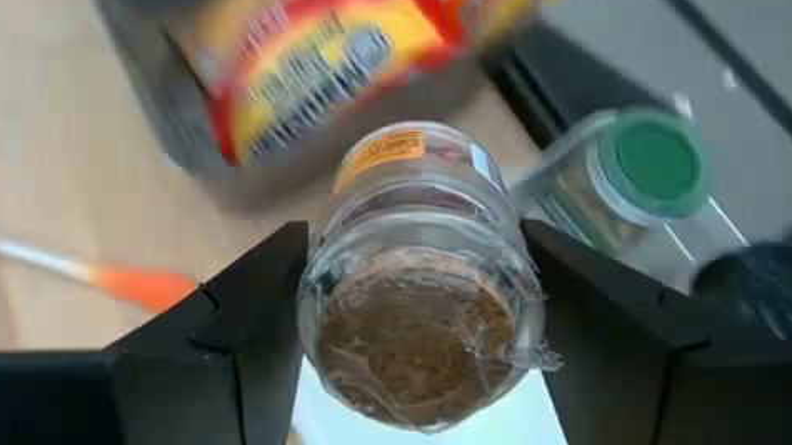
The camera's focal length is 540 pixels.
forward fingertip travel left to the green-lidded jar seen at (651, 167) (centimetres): 9.1
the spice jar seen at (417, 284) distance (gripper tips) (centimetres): 3.0
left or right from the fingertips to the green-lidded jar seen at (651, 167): right
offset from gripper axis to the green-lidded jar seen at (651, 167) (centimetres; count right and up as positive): [10.0, -2.2]
